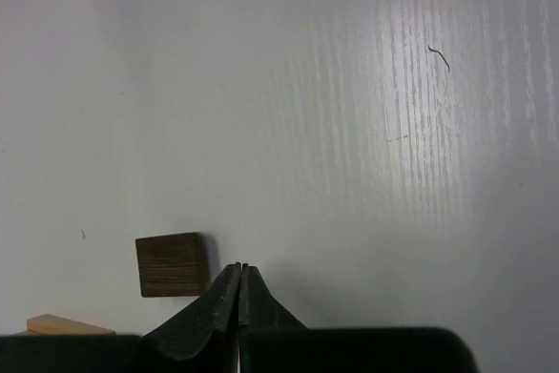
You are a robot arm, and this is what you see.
Looking down the gripper's axis, the fingertips are behind the dark brown block at (174, 269) by 23 millimeters.
I need to move sideways to line up with the dark brown block at (174, 269), and the move is 35 millimeters left.
